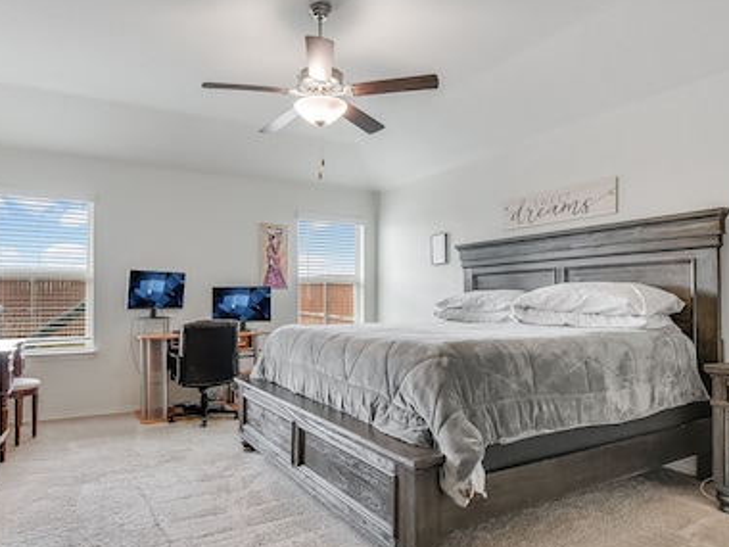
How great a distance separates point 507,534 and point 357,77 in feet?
10.8

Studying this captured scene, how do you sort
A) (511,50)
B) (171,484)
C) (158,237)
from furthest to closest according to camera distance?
(158,237) > (511,50) > (171,484)

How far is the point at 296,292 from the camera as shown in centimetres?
598

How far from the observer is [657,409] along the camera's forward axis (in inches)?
116

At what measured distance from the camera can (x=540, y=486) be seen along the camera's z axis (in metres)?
2.40

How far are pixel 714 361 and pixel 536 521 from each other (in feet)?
5.35

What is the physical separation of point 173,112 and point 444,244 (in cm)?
304

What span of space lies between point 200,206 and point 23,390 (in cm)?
256

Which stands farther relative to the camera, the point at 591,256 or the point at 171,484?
the point at 591,256

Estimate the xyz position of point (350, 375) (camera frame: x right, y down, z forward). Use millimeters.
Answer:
(-85, 535, 2576)

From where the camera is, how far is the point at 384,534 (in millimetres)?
2059

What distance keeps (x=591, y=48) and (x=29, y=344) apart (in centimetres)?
526

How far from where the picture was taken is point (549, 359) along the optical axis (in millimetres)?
2497

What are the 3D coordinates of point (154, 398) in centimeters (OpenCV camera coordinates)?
(-210, 125, 475)

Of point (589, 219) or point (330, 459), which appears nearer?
point (330, 459)

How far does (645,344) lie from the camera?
2972 mm

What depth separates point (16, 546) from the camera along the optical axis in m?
2.12

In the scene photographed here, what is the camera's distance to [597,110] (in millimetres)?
4063

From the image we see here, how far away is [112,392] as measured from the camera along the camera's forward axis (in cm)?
474

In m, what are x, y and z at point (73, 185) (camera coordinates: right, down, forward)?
(-2.86, -0.86, 4.70)

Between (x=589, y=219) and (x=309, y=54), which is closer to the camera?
(x=309, y=54)

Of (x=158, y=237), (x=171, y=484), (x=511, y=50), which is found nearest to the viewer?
(x=171, y=484)

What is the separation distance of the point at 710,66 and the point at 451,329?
2299 millimetres
